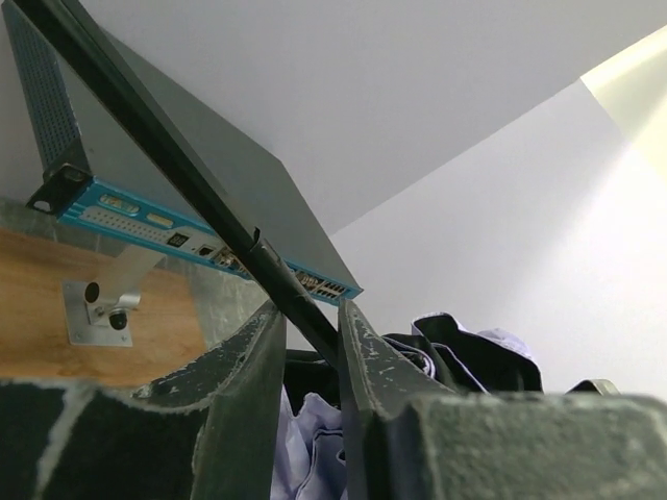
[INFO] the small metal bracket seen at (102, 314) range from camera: 60.8 centimeters
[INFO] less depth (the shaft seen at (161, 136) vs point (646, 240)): the shaft seen at (161, 136)
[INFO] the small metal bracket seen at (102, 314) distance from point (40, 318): 7.3 centimeters
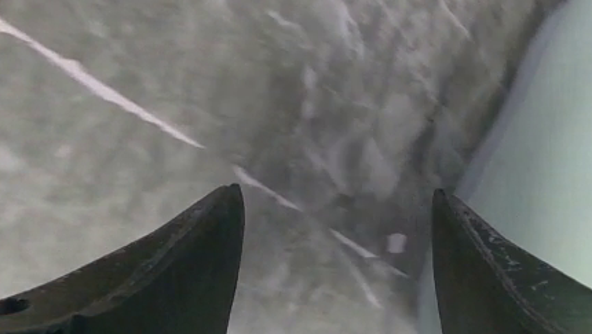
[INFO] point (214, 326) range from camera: 12.4 centimeters
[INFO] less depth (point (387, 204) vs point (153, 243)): point (153, 243)
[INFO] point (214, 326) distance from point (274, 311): 8.8 centimeters
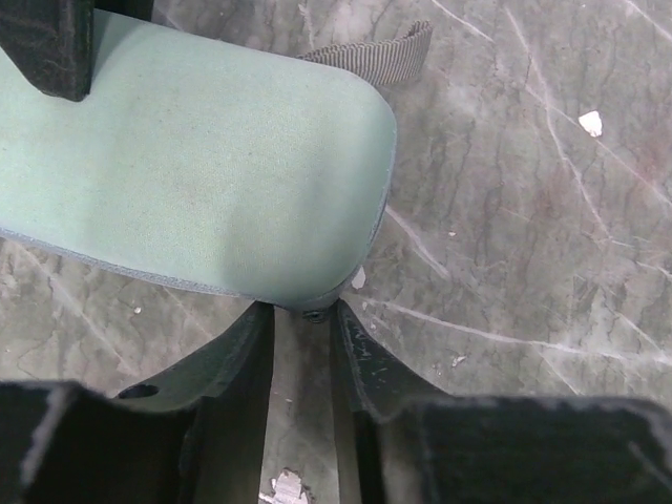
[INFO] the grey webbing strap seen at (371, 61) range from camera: 17.4 centimeters
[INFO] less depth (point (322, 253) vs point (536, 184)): point (322, 253)
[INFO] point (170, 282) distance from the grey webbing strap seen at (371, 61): 11.2 centimeters
